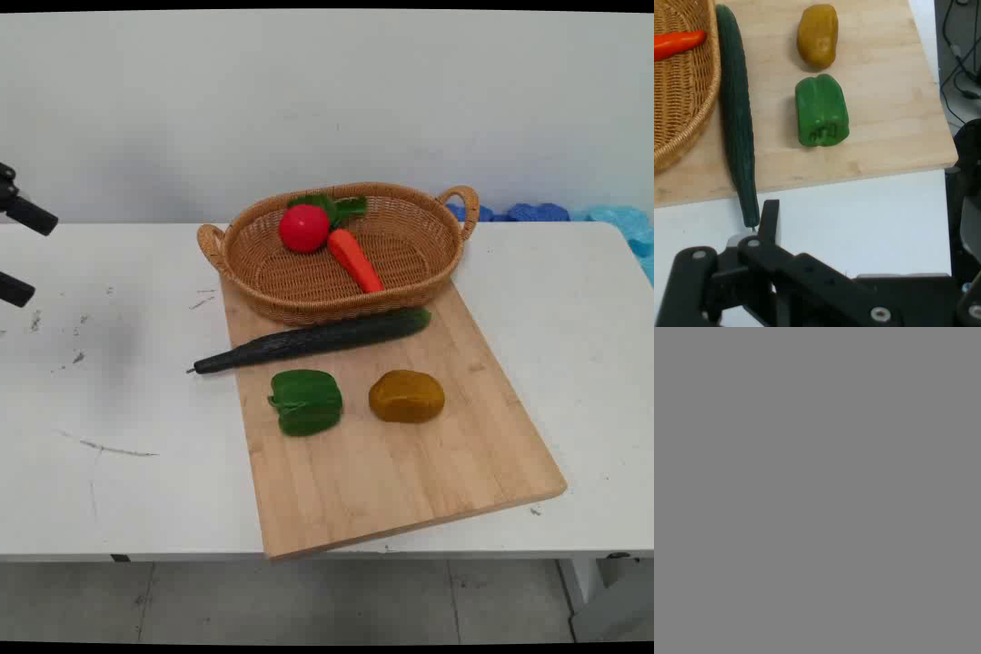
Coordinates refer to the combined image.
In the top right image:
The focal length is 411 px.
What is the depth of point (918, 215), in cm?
48.1
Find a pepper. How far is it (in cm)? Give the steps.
Position in the image: (821, 111)
Opposite edges: (819, 74), (824, 146)
Size in the image = √((824 - 819)² + (146 - 74)²) = 72 px
True size ≈ 8.7 cm
Distance from the camera = focal length · true size / size in the image = 411 · 8.7 / 72 = 49.7 cm
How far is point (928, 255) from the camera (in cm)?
46.2
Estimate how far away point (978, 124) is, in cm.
101.1
